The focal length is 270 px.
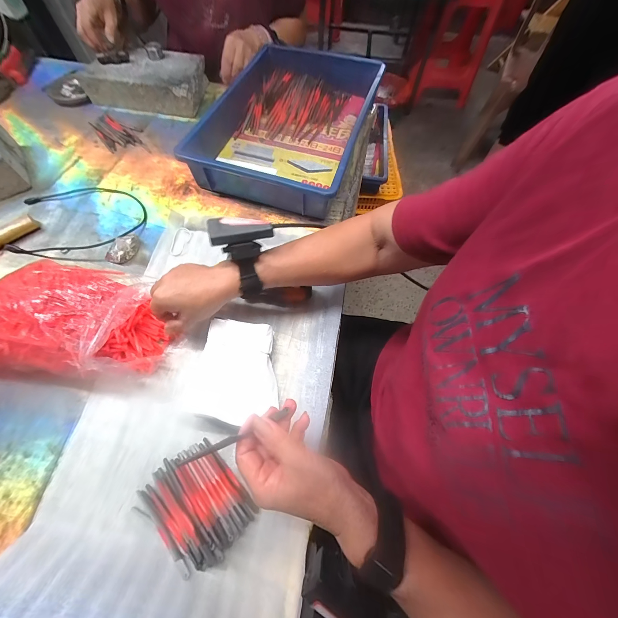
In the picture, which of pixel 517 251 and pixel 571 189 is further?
pixel 517 251

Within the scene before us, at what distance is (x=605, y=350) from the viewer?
146 millimetres

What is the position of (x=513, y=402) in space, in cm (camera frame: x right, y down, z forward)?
(14.2, 6.5, 18.9)

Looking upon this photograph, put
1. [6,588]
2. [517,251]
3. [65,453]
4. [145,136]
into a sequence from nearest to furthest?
[517,251]
[6,588]
[65,453]
[145,136]

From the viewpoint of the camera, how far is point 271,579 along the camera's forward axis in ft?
0.92

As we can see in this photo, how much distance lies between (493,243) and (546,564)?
201 millimetres

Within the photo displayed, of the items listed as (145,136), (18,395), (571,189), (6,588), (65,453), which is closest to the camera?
(571,189)

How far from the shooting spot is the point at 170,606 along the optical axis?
0.847 ft

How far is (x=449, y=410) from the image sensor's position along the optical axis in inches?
8.94

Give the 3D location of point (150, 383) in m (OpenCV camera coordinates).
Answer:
(-0.212, 0.099, 0.364)

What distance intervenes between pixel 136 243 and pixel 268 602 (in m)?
0.52

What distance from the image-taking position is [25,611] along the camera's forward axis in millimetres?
236

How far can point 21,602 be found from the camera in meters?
0.24

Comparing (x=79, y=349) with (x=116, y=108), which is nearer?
(x=79, y=349)

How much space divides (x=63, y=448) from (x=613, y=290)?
0.54 m

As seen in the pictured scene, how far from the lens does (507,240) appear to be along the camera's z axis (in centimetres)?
20.1

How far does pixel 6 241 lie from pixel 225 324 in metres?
0.43

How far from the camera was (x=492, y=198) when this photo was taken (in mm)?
212

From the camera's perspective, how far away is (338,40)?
2.12 meters

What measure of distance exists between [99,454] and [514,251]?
0.48 m

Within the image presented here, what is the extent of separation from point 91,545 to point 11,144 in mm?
714

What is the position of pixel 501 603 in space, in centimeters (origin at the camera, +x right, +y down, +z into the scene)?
(14.1, 21.7, 20.0)

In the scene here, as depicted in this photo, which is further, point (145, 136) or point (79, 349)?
point (145, 136)
